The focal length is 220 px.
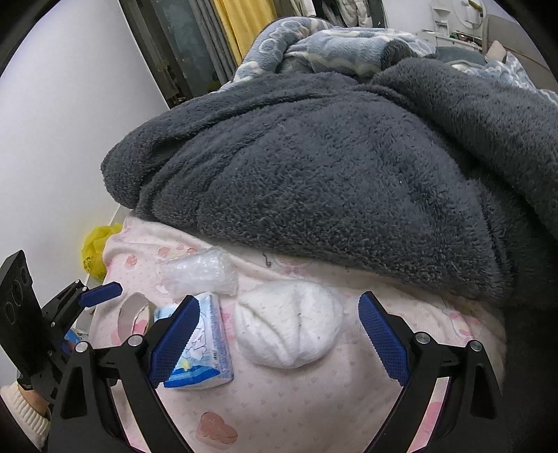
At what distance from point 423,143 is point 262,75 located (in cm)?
39.9

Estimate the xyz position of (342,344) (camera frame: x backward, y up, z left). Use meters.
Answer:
(-0.126, -0.073, -0.043)

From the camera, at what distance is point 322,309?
114mm

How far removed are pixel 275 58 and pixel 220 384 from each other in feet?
1.800

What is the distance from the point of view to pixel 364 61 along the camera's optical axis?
25.0 cm

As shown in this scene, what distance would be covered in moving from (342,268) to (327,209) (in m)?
0.055

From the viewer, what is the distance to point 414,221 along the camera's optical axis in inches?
4.18

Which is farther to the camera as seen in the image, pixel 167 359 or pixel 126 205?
pixel 126 205

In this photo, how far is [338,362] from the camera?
0.388 feet

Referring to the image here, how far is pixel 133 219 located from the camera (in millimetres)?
276

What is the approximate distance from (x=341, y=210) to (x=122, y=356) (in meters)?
0.132

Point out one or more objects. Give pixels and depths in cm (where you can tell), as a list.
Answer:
- yellow bag (96, 251): 82.3 cm
- tissue packet (202, 345): 13.0 cm
- plastic wrap (199, 272): 16.0 cm
- white wad (289, 328): 10.2 cm
- ring (131, 314)

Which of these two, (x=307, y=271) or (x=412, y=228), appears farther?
(x=307, y=271)

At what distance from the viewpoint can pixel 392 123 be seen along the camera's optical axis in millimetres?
133

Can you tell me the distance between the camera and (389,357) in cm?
6.8

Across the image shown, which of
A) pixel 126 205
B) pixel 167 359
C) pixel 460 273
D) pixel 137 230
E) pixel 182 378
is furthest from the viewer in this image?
pixel 126 205

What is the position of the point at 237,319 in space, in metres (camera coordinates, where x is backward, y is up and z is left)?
(-0.119, -0.050, 0.024)

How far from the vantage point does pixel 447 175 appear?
100 mm
